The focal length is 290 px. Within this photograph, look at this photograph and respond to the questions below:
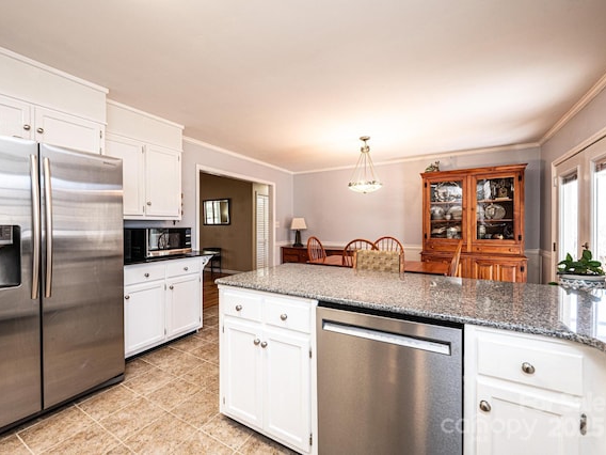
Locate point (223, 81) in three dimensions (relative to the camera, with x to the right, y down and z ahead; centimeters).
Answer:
(-65, -118, 229)

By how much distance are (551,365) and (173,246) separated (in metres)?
3.08

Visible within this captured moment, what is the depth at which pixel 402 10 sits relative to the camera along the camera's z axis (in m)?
1.58

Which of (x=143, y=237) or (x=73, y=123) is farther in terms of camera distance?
(x=143, y=237)

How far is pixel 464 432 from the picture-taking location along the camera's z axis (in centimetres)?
118

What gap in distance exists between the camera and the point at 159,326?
110 inches

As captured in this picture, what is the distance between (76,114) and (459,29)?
9.17 ft

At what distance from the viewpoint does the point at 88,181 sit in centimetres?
195

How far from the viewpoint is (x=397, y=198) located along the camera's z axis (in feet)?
17.1

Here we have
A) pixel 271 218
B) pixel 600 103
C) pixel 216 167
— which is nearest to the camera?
pixel 600 103

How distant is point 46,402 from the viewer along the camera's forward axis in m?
1.76

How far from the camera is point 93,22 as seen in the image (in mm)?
1588

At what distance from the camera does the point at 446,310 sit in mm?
1244

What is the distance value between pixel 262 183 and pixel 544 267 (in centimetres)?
446

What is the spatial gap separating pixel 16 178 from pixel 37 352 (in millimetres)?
1087

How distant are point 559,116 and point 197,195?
14.1 ft

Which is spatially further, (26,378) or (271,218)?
(271,218)

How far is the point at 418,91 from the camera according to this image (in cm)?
257

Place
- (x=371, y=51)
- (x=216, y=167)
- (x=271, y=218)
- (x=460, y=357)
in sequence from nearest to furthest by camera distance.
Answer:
(x=460, y=357)
(x=371, y=51)
(x=216, y=167)
(x=271, y=218)

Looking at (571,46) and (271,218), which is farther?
(271,218)

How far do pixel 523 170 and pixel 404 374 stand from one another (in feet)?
13.0

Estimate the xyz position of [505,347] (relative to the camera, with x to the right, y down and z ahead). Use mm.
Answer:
(751, 449, 1112)

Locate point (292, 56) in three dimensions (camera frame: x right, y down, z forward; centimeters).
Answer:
(-8, -119, 198)
